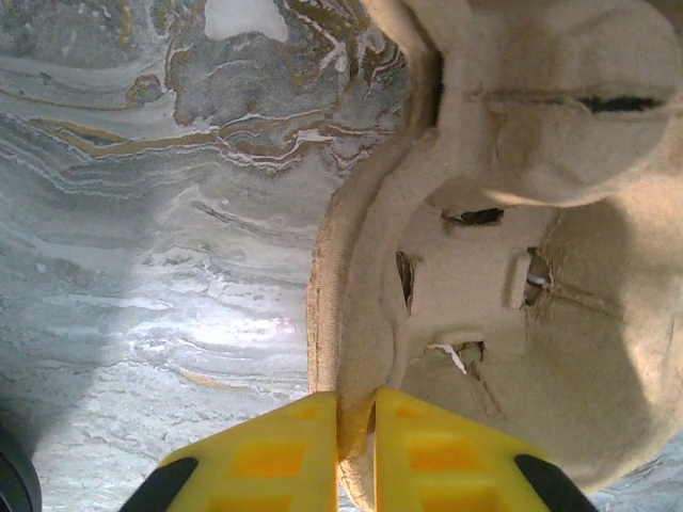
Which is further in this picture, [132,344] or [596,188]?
[132,344]

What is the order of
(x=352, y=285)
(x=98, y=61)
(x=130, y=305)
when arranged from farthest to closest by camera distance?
(x=130, y=305) → (x=98, y=61) → (x=352, y=285)

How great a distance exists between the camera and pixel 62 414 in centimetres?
13.0

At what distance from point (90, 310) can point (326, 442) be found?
0.092m

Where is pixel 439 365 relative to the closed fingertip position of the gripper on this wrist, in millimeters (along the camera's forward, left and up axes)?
(45, -29, -1)

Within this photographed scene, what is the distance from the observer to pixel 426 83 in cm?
8.0

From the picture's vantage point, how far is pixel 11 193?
10.8 cm

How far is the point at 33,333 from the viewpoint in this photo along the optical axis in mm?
120

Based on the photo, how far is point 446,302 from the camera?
0.136 meters

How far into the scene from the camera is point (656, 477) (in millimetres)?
232

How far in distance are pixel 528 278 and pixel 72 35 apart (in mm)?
148

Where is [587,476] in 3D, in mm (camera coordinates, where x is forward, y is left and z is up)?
(116, -67, -62)

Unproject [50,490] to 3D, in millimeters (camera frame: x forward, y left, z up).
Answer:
(137, 98, -77)

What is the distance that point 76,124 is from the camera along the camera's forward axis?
0.352ft

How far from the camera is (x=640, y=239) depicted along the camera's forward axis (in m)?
0.112

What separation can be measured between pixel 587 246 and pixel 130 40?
0.139 metres

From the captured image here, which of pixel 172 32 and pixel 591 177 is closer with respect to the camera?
pixel 591 177

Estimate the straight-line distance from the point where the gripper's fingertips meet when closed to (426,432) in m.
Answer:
0.026

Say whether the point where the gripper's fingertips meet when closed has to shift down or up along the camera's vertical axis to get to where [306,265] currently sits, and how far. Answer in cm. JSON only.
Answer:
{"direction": "up", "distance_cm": 3.2}

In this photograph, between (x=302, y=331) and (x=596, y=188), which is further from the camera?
(x=302, y=331)

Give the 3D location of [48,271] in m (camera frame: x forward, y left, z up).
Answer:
(0.116, 0.084, -0.004)

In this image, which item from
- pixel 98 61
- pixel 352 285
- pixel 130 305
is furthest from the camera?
pixel 130 305

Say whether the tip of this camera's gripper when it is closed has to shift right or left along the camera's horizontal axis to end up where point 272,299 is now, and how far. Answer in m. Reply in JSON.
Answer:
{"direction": "left", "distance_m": 0.025}

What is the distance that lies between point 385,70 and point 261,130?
1.60 inches

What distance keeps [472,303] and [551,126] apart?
2.84 inches

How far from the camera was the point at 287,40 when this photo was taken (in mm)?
114
